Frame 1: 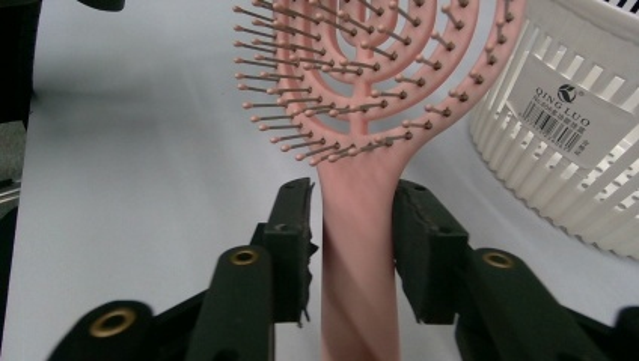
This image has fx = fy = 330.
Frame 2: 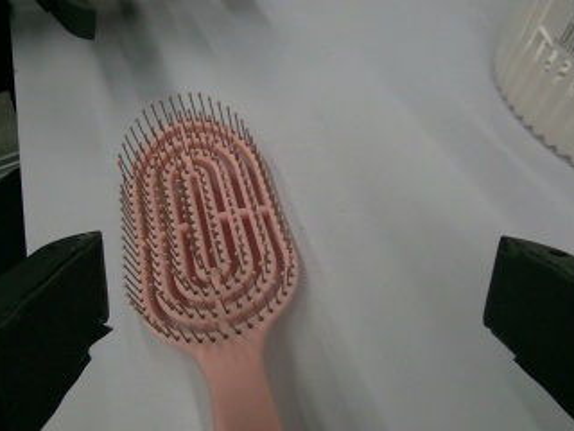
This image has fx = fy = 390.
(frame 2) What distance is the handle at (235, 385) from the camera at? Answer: 13.1 cm or so.
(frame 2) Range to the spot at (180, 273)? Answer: I'd estimate 16.1 cm.
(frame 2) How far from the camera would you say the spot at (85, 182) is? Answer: The spot at (85, 182) sits about 21.1 cm away.
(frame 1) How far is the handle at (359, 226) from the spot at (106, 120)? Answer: About 23.2 cm.
